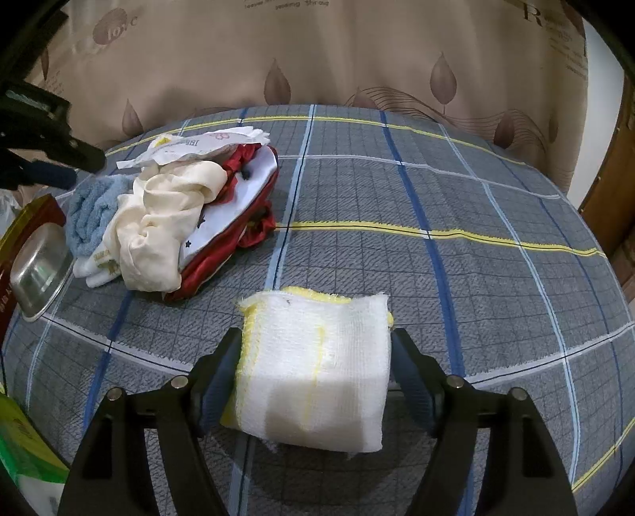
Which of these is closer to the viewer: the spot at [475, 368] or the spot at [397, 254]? spot at [475, 368]
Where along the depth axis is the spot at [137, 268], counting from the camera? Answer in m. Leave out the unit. 0.10
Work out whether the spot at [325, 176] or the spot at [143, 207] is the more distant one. spot at [325, 176]
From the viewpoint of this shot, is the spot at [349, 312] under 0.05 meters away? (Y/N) N.
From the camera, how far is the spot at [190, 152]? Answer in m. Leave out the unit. 0.12
